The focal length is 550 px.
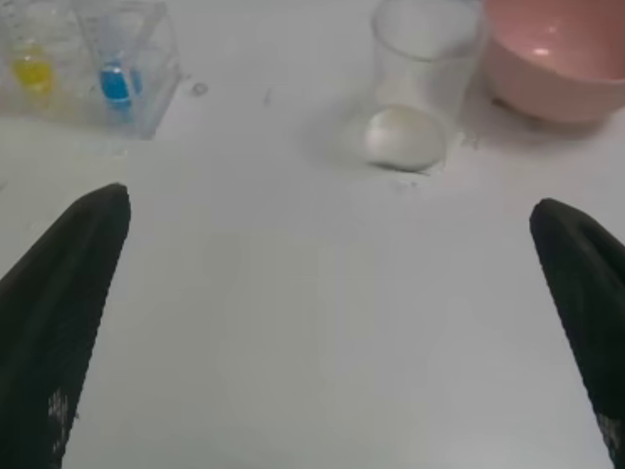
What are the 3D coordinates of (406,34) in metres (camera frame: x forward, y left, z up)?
(0.395, -0.067, 0.144)

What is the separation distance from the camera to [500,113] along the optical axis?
1.521 ft

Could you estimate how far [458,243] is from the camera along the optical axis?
38.7 centimetres

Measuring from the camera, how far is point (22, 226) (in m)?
0.383

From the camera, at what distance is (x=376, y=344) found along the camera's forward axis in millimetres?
343

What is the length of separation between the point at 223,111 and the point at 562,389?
1.057 feet

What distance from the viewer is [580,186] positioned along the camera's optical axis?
42.1 cm

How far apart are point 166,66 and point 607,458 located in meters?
0.432

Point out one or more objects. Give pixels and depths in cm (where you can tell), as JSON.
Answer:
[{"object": "beaker", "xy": [424, 69]}, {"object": "yellow tube", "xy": [32, 69], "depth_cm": 41.0}]

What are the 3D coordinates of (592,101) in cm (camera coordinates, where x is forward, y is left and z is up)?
(39.9, -20.0, 9.6)

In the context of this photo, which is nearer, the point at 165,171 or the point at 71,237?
the point at 71,237

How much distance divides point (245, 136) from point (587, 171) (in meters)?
0.269

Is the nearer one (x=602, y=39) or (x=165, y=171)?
(x=165, y=171)

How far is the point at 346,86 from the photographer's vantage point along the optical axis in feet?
1.564

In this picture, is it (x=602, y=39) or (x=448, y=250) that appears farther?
(x=602, y=39)

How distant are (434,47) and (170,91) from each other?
221 mm

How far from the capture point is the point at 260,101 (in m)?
0.464

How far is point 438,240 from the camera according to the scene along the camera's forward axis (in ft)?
1.274
